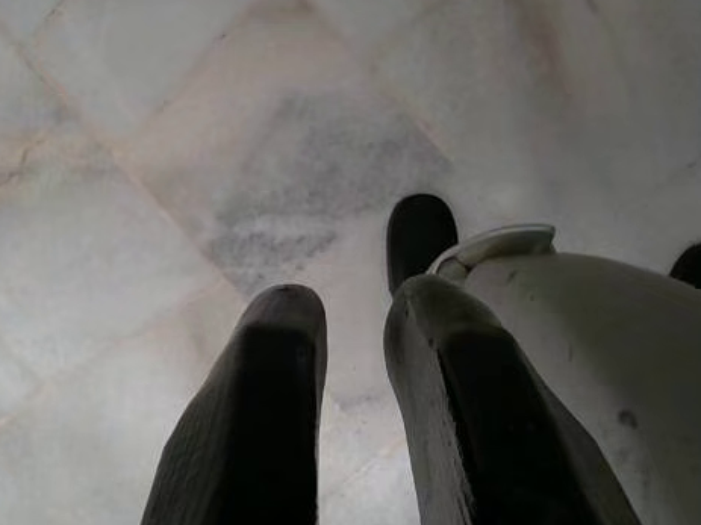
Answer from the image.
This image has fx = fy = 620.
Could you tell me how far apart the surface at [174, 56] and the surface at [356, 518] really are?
I'd say 52.9 centimeters.
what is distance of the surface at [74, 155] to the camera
64.2 centimeters or so.
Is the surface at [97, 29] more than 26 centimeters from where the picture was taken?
yep
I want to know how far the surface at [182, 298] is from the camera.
Close to 65.4 centimeters.
